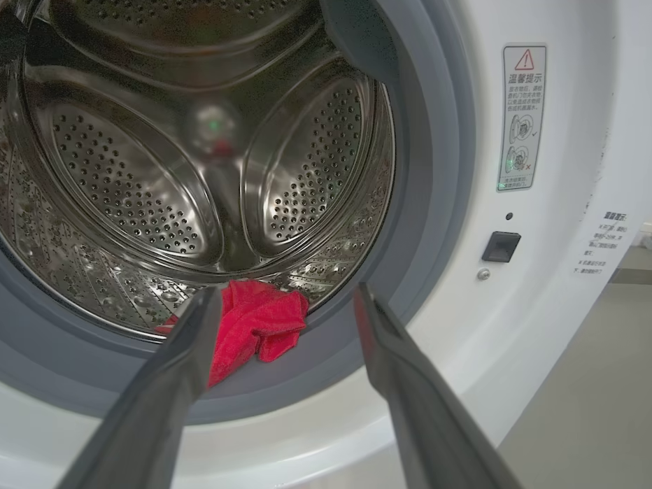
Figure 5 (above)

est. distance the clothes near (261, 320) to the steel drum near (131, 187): 38.0 cm
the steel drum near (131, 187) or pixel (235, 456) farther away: The steel drum near (131, 187)
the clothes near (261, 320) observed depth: 27.1 cm
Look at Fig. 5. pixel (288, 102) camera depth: 50.1 cm
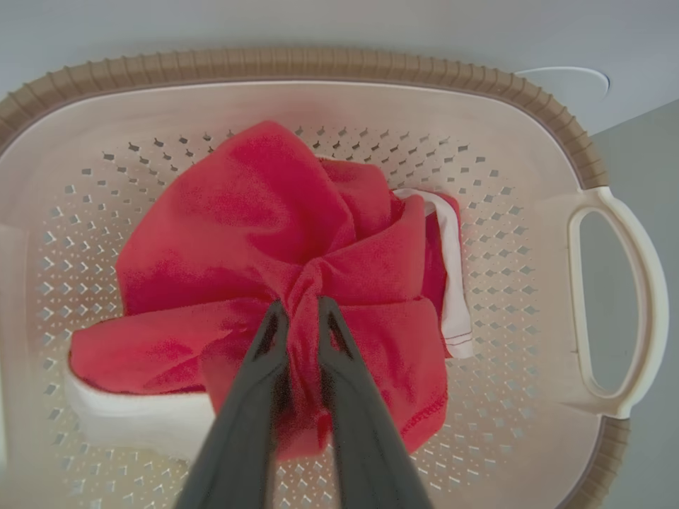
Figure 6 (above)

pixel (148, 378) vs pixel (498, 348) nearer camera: Pixel (148, 378)
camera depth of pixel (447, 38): 19.5 cm
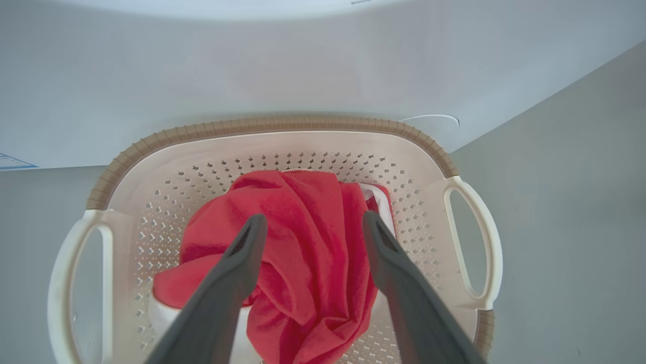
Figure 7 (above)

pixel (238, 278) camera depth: 7.7 cm
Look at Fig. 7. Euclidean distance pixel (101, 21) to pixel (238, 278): 16.3 cm
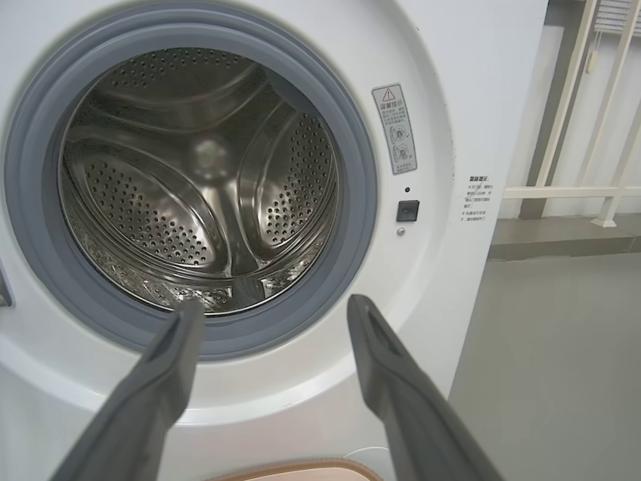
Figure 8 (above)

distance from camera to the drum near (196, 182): 68.5 cm
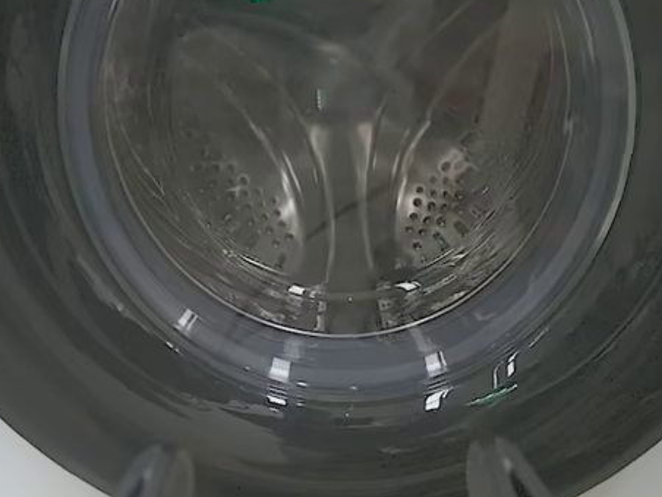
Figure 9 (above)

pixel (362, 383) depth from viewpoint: 46.6 cm
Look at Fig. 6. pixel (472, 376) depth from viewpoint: 19.5 cm
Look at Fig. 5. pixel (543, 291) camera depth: 25.1 cm
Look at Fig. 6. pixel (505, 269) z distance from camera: 18.9 cm
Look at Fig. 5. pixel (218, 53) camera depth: 44.9 cm
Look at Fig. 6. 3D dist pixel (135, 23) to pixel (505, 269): 21.4 cm
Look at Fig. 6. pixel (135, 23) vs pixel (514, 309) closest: Pixel (135, 23)
